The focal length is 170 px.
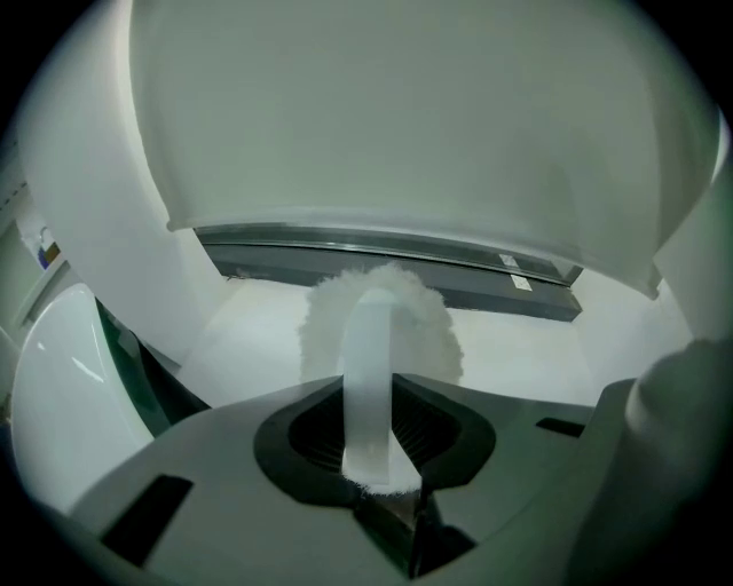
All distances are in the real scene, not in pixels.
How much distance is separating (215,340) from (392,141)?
47.0 cm

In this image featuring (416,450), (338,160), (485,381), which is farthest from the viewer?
(338,160)

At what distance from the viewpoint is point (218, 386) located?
205 millimetres

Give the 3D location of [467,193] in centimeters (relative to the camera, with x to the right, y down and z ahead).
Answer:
(18.7, -18.4, 27.2)

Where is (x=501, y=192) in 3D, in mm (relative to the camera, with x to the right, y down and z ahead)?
(253, -189, 254)

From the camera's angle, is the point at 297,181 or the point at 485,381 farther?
the point at 297,181

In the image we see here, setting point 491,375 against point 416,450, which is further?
point 491,375

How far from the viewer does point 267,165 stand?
0.283 m

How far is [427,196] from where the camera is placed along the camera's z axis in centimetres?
29.1

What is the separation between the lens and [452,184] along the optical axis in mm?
267

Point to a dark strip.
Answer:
(288, 258)

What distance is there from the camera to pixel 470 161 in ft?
0.767

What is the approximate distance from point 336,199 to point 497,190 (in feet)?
1.036

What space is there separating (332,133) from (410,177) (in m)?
0.162

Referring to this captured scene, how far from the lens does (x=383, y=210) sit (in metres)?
0.322

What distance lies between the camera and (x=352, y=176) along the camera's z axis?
0.947ft

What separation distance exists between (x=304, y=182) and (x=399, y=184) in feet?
0.621

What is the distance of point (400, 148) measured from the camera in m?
0.243
